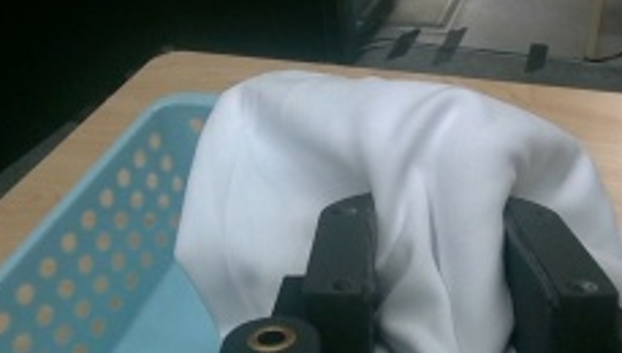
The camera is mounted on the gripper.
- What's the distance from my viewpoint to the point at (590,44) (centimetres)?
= 156.3
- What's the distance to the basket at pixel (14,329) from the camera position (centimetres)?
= 26.2
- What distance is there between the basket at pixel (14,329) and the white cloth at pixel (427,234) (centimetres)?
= 22.8
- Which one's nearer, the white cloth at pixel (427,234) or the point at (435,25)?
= white cloth at pixel (427,234)
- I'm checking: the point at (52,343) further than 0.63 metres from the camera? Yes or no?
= No.
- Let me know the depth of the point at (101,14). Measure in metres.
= 1.518
